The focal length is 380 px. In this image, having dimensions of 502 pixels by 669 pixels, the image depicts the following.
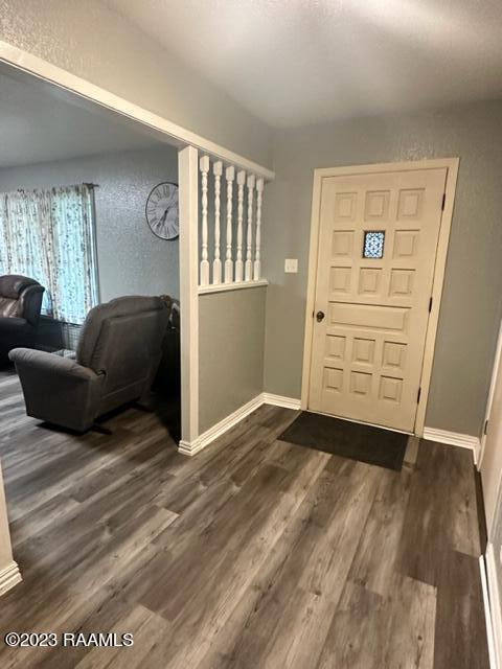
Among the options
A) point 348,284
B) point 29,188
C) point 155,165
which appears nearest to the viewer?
point 348,284

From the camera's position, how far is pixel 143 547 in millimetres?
1800

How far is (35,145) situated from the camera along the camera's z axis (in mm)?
3885

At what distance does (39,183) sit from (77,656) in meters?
5.01

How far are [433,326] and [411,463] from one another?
997mm

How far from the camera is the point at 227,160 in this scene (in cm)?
258

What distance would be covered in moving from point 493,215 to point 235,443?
238 cm

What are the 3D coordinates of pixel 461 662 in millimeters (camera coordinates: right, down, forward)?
(740, 1152, 1335)

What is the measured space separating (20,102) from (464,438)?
405 cm

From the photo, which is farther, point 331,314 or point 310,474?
point 331,314

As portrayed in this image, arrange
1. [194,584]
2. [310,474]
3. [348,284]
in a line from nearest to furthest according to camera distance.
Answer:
[194,584] → [310,474] → [348,284]

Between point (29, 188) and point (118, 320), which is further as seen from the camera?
point (29, 188)

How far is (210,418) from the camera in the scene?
2826mm

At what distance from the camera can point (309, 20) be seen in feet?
5.55

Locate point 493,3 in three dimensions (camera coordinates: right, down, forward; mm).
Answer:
(975, -1334, 1531)

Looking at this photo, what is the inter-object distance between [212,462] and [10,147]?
12.8ft

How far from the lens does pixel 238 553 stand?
5.86ft

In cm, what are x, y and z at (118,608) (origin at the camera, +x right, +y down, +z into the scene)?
(-52, 107, 149)

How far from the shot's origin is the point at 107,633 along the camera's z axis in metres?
1.39

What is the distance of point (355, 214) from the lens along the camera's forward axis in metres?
2.93

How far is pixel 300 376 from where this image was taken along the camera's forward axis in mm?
3379

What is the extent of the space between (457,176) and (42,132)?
3472 millimetres
